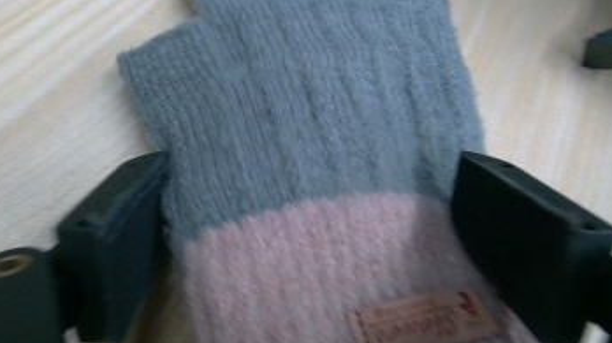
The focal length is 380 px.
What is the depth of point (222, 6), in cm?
10.4
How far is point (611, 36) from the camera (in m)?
0.15
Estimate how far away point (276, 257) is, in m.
0.08
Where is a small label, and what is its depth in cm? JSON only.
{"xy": [408, 328], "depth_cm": 7.7}
